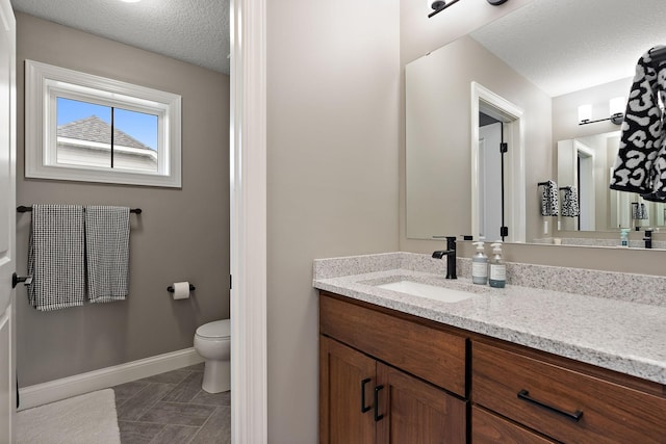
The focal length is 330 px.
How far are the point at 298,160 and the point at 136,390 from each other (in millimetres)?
2003

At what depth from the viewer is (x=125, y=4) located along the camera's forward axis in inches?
77.9

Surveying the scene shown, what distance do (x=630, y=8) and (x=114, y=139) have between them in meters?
2.92

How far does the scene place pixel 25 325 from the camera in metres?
2.03

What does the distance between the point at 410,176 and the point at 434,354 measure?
3.22 ft

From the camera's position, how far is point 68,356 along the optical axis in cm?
215

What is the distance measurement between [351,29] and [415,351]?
1414 mm

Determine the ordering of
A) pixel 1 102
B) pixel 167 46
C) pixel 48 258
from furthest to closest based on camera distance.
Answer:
pixel 167 46, pixel 48 258, pixel 1 102

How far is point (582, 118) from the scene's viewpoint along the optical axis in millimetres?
1196

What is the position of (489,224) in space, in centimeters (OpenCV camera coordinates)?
(68, 1, 145)

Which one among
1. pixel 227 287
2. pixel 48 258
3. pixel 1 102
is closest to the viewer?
pixel 1 102

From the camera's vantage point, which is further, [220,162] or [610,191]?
[220,162]

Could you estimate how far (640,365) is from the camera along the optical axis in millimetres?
605

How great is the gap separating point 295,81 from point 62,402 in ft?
7.77

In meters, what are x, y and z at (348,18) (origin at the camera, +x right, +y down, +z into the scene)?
(0.07, -0.95, 1.55)

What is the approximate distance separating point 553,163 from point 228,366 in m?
2.16

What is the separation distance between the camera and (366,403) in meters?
1.17

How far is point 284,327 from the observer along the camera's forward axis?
4.42 feet

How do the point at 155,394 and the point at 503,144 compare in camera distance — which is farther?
the point at 155,394

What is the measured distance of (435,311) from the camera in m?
0.95

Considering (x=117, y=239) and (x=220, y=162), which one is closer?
(x=117, y=239)

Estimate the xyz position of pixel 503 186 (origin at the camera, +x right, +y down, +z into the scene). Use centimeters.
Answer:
(73, -15, 142)
